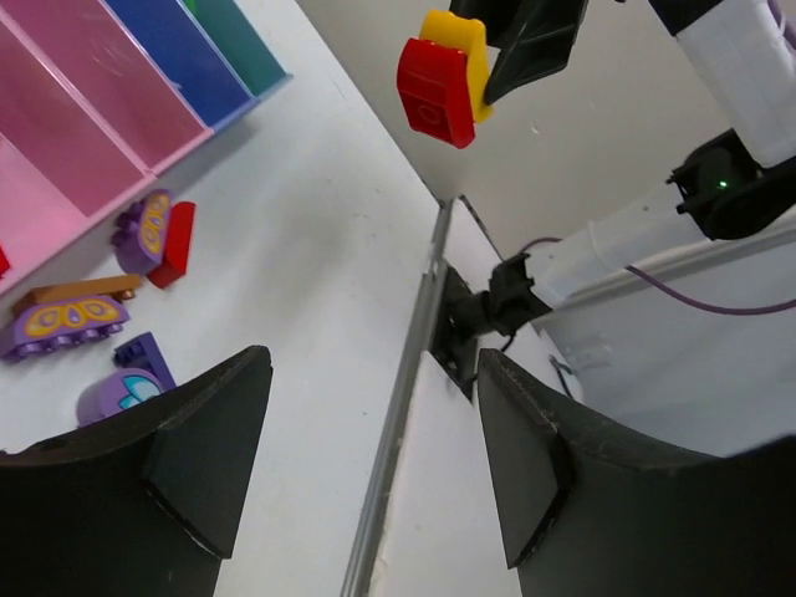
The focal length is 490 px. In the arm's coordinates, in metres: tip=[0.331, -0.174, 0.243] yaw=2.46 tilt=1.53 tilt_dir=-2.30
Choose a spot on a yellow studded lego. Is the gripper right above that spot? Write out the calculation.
Yellow studded lego: at (454, 31)
Where the gripper would land: (53, 483)
Gap right in the image ~ 0.011 m
Gap up in the image ~ 0.172 m
Image right, in the arm's axes = (cos(yaw), sin(yaw)) = (cos(2.46), sin(2.46)) = (-0.777, 0.630)
Image up, in the arm's axes = (-sin(yaw), cos(yaw)) = (-0.630, -0.777)
Move = gap right * image right + gap up * image up = 0.011 * (-0.777, 0.630) + 0.172 * (-0.630, -0.777) = (-0.117, -0.127) m
Target = tip + move = (0.331, -0.174) + (-0.117, -0.127) = (0.214, -0.301) m
Length of the move = sqrt((-0.117)**2 + (-0.127)**2) = 0.173 m
Lined up (within 0.02 m)? 0.173 >= 0.02, so no
